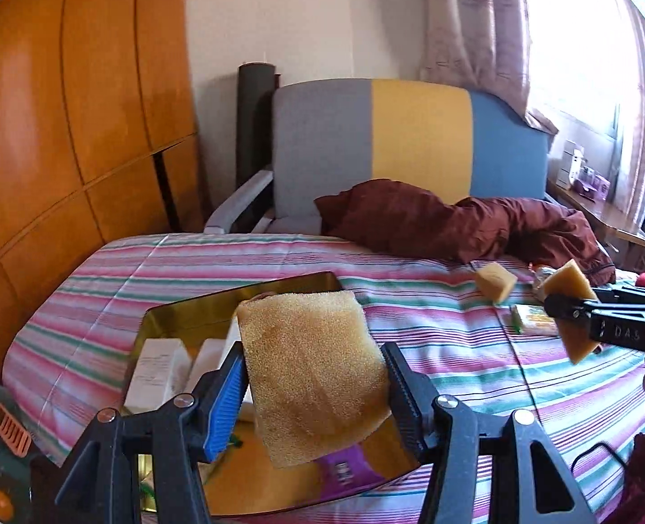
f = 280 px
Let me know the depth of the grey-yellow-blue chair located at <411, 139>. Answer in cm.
84.9 cm.

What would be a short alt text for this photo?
Robot gripper over a bed with striped bedding

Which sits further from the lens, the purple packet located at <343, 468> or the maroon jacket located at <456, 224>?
The maroon jacket.

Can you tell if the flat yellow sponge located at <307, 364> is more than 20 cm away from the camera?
Nope.

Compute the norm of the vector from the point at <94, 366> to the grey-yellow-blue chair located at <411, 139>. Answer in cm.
102.9 cm.

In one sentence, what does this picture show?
A black gripper holds a yellowish, sponge-like square above a gold tray of boxes and packets on a striped bed, with another gripper holding a similar piece at the right and a maroon cloth lying behind.

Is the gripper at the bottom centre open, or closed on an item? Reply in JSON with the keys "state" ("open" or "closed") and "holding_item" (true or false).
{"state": "closed", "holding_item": true}

